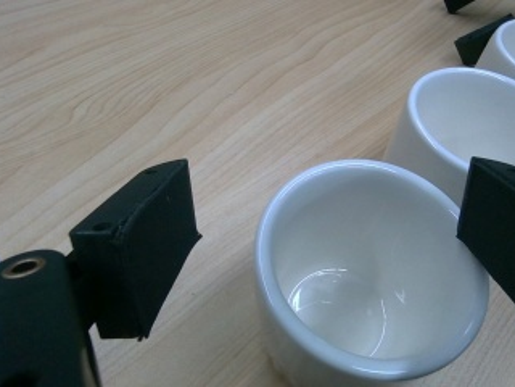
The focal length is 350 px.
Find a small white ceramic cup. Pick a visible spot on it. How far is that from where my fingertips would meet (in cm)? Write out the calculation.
Where the fingertips would meet: at (323, 178), depth ≈ 10.8 cm
Small white ceramic cup: at (372, 281), depth ≈ 15.4 cm
Ahead = object depth − fingertip depth = 15.4 − 10.8 = 4.6 cm
Right of the fingertips ≈ 2.4 cm
Down from the fingertips ≈ 4.3 cm
Distance = √(ahead² + right² + down²) = √(4.6² + 2.4² + 4.3²) = 6.7 cm
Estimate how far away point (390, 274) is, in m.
0.143
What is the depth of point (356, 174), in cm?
11.3
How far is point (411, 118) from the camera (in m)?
0.129
